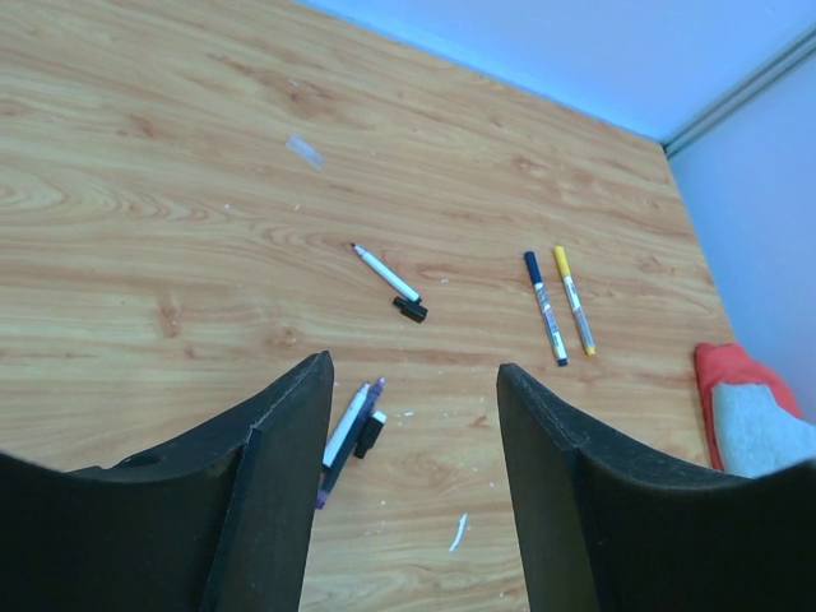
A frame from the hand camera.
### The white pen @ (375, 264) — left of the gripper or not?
Yes.

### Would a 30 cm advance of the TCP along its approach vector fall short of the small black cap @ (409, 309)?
No.

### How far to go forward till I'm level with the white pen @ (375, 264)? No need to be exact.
Approximately 26 cm.

